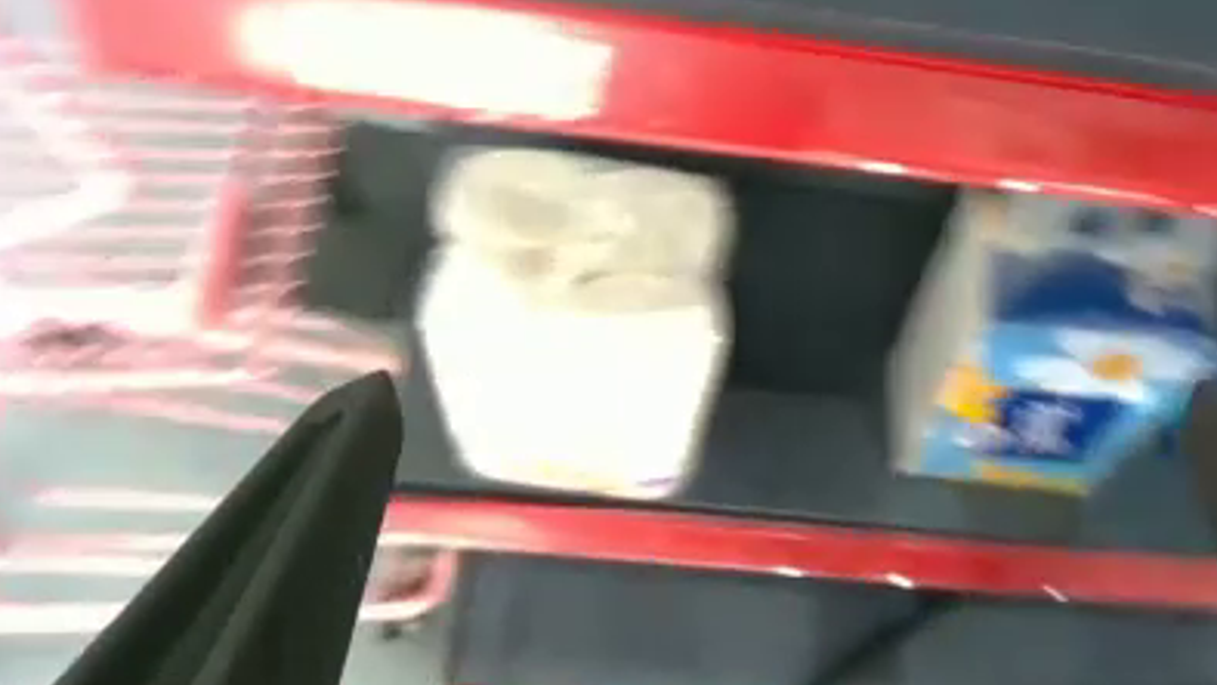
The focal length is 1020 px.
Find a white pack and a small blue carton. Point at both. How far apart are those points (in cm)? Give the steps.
White pack: at (576, 319), depth ≈ 57.2 cm
Small blue carton: at (1057, 334), depth ≈ 55.2 cm
Difference in the image plane ≈ 26.4 cm
Depth difference = 57.2 - 55.2 = 2.0 cm
Distance = √(difference in the image plane² + depth difference²) = √(26.4² + 2.0²) = 26.5 cm
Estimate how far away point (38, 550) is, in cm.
114.7
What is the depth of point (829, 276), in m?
0.789
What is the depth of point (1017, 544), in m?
0.717
